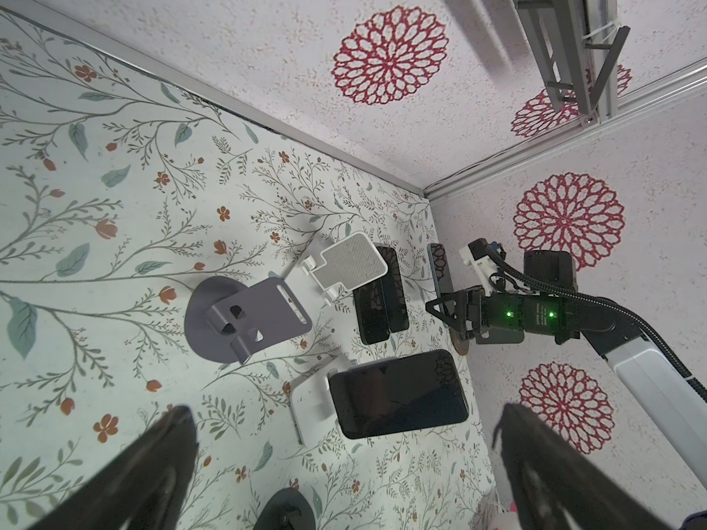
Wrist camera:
**Panning which way, left or right, would be a mistake if you want the grey-purple phone stand @ (239, 319) centred in the shot?**
right

**The grey-purple phone stand @ (239, 319) would fall on which page of a book spread, right or left, if the image is printed mirrored?**
right

